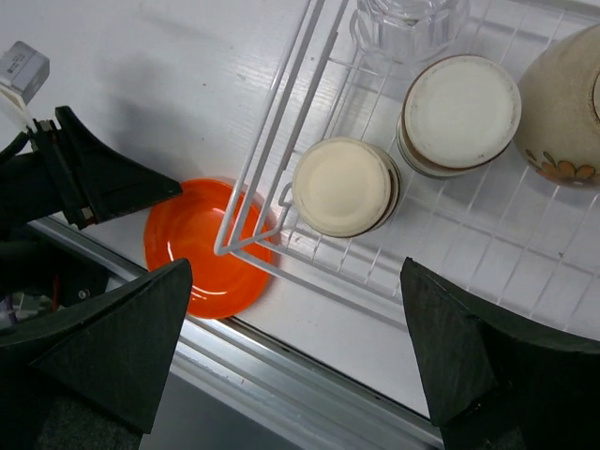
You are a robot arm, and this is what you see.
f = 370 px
Imagine arms parked at each side of the frame. Which arm, left or right, would need to stretch less to reach the beige bowl near [557, 138]?
Right.
Which side of the beige bowl near [557, 138] do I nudge, right or left, so it ends up farther from the middle of the image?
Left.
